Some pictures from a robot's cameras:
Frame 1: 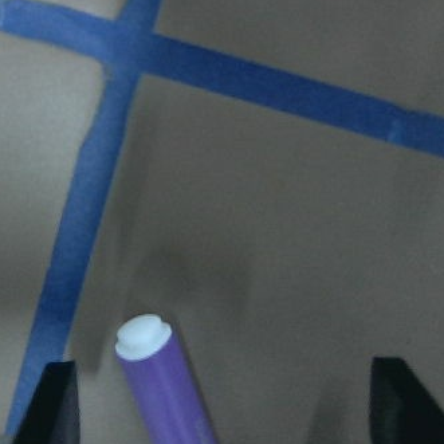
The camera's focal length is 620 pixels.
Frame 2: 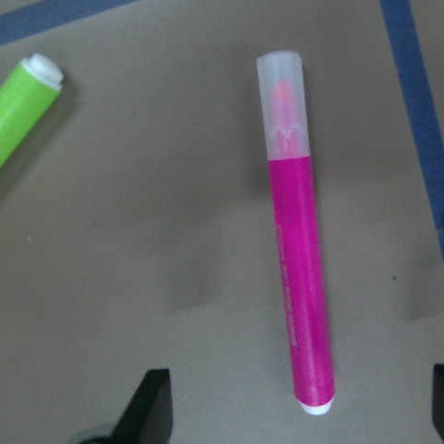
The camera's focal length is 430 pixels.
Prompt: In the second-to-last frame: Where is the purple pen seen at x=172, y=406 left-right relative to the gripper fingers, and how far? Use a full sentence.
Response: In the left-right direction, the purple pen seen at x=172, y=406 is displaced from the claw by 0.5 in to the left.

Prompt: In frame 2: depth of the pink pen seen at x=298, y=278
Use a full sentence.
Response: The distance between the lens and the pink pen seen at x=298, y=278 is 6.1 in.

